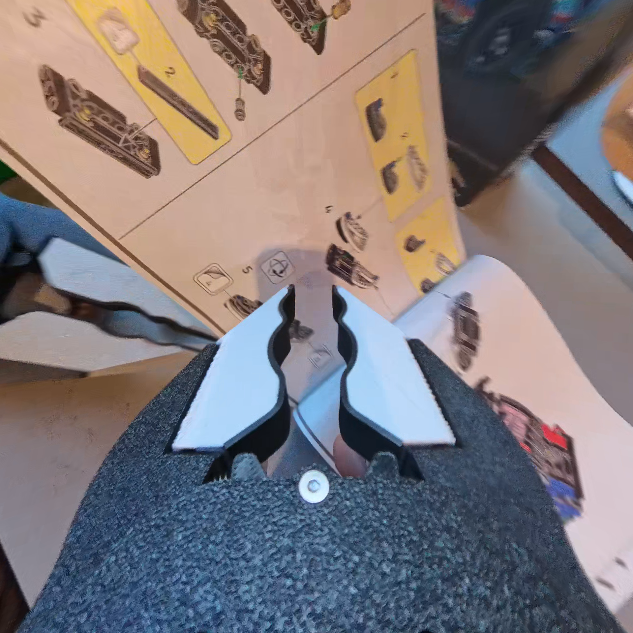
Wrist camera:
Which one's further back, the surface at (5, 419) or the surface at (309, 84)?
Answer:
The surface at (5, 419)
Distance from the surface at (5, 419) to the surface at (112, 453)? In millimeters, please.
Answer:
297 mm
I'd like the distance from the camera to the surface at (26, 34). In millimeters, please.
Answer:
78 mm
